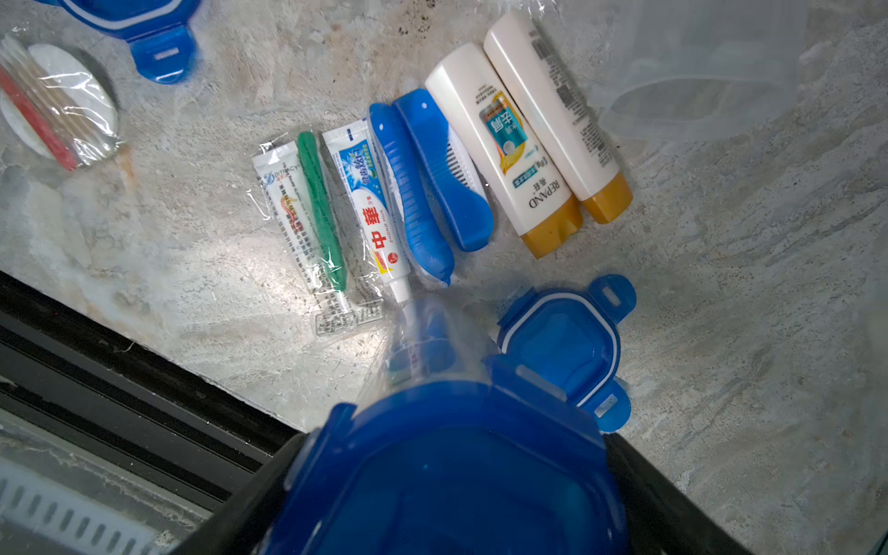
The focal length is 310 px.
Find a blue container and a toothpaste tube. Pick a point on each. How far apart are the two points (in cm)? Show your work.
Blue container: at (559, 336), depth ≈ 22.1 cm
Toothpaste tube: at (347, 141), depth ≈ 19.2 cm
Offset across the image ≈ 18.4 cm
Depth offset = 22.1 - 19.2 = 2.9 cm
Distance = √(offset across the image² + depth offset²) = √(18.4² + 2.9²) = 18.6 cm
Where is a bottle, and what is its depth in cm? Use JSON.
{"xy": [550, 101], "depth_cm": 17.7}
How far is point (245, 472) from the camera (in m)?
0.22
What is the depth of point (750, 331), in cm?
23.9
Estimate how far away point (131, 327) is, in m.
0.20
